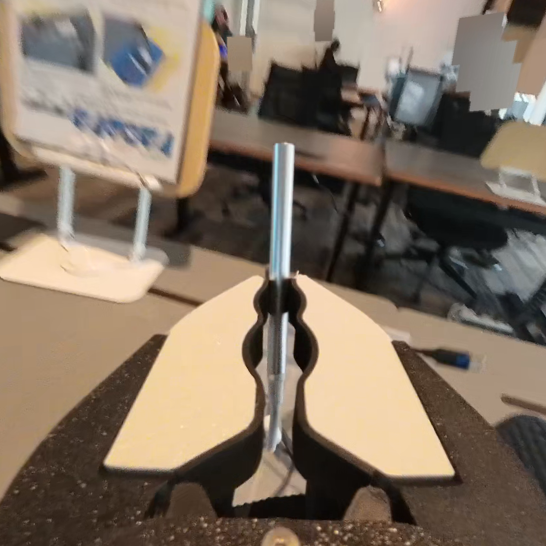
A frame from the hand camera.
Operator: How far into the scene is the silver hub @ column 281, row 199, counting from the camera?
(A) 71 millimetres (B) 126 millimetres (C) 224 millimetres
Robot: B
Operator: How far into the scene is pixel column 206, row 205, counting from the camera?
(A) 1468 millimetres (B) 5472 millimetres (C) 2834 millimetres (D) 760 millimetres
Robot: C
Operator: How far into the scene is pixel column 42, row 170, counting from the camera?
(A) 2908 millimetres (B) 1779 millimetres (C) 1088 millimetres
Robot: A
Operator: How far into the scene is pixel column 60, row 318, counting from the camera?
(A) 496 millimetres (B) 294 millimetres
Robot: A
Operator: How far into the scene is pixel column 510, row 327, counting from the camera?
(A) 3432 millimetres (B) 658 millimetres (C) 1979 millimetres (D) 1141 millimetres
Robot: C
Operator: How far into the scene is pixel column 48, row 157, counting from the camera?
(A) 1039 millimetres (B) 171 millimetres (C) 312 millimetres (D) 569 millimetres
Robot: D
